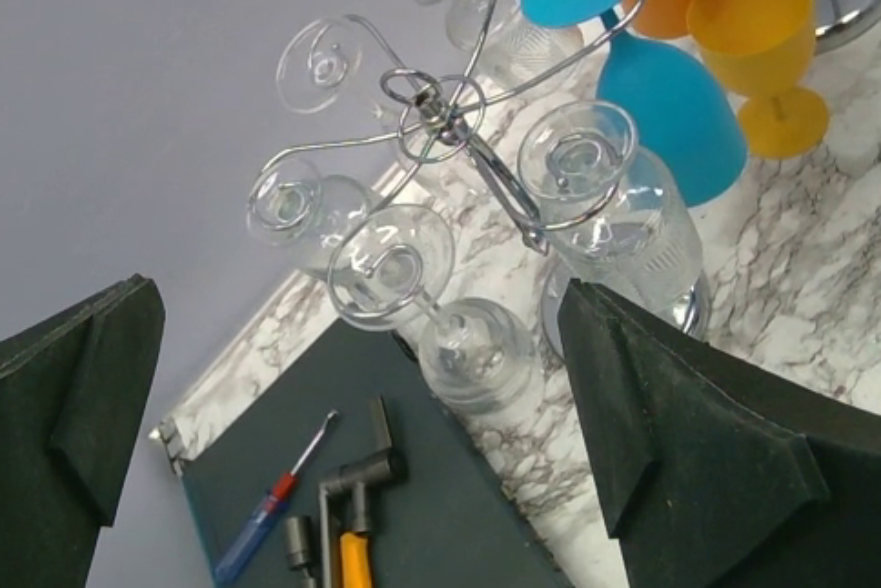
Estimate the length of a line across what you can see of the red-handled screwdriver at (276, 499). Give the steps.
Real size ≈ 19.4 cm
Edge pixels: (221, 581), (336, 411)
Apparent size = √((336 − 221)² + (581 − 411)²) = 205 px
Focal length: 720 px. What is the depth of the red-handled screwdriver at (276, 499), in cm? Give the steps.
Distance from the camera = focal length × real size ÷ apparent size = 720 × 19.4 ÷ 205 = 68.1 cm
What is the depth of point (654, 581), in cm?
10.2
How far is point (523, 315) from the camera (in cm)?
69.0
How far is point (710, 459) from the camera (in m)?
0.083
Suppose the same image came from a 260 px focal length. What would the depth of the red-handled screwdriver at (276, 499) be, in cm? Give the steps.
Distance from the camera = focal length × real size ÷ apparent size = 260 × 19.4 ÷ 205 = 24.6 cm
